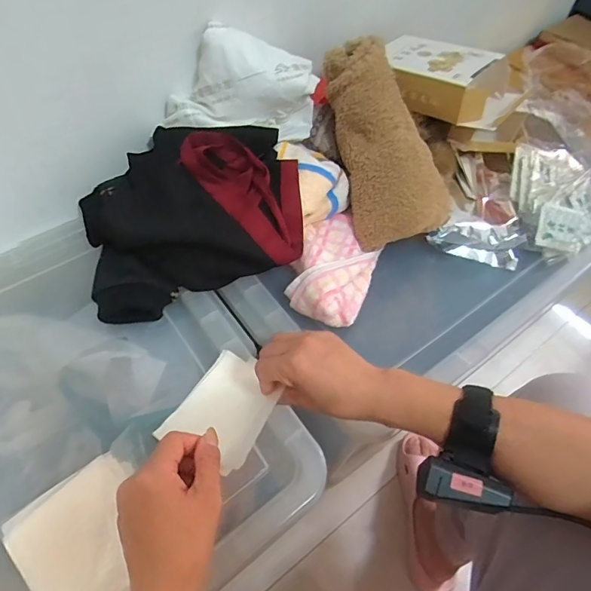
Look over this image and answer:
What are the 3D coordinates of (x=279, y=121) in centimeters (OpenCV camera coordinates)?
(-2.2, -23.5, 58.3)

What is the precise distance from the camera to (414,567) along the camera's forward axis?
713 millimetres

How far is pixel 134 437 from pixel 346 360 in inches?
8.89

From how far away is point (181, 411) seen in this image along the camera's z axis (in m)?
0.465

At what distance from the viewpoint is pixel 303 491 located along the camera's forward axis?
1.467 feet

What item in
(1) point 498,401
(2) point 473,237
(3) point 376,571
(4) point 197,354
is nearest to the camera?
(1) point 498,401

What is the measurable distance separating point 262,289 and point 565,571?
0.414m

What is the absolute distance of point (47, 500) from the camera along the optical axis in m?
0.400

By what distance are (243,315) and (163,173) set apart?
0.647ft

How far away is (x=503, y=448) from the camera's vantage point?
0.343 m

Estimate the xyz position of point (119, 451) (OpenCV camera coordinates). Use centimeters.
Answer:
(-17.4, 15.4, 42.7)

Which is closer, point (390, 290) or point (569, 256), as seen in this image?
point (569, 256)

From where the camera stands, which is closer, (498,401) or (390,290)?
(498,401)

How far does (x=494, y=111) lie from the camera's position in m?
0.613

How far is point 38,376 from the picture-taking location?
521mm

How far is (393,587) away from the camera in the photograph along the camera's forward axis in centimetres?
69.6

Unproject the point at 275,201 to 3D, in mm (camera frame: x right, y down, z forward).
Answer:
(-24, -111, 512)

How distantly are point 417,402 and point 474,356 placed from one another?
0.186 meters

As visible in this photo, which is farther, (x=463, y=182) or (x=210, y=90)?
(x=463, y=182)

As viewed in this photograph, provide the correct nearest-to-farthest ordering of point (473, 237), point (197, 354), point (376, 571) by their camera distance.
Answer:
point (197, 354) < point (473, 237) < point (376, 571)

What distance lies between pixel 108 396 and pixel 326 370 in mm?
262

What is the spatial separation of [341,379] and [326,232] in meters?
0.253

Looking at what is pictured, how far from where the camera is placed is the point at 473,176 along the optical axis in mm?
620
